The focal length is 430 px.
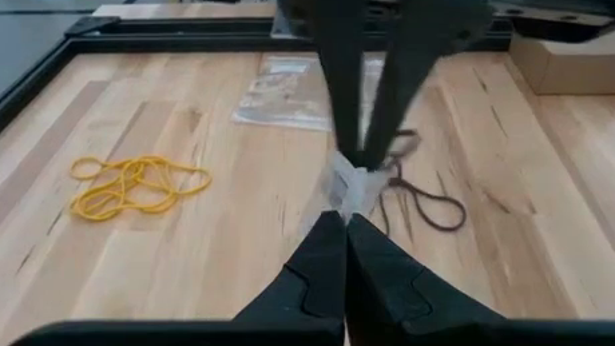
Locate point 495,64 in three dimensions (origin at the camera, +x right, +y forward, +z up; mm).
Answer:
(238, 546, 137)

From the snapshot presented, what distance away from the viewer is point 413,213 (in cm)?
36.5

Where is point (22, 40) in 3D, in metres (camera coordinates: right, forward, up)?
(-1.613, 2.388, 0.748)

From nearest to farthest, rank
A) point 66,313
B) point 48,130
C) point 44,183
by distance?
1. point 66,313
2. point 44,183
3. point 48,130

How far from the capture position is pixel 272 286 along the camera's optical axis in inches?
2.68

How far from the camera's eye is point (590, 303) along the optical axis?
299 mm

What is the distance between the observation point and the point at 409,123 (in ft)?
1.507

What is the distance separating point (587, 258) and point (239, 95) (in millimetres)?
376

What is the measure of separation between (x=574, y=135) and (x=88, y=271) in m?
0.462

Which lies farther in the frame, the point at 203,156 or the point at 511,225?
the point at 203,156

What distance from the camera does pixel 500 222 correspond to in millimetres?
355

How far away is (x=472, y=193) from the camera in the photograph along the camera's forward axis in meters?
0.380

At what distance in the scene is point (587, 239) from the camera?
33.9 cm

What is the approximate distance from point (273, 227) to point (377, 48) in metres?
0.329

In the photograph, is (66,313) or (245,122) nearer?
(66,313)

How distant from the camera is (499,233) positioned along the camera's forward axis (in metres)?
0.346

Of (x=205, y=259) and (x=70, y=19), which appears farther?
(x=70, y=19)

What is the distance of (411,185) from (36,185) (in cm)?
34.8

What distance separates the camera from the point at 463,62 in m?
0.555

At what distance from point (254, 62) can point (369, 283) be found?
526 mm

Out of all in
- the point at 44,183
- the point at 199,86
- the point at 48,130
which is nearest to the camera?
the point at 44,183

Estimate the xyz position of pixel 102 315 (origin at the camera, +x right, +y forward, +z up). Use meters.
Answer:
(-0.143, 0.301, -0.100)

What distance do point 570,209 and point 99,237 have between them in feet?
1.285
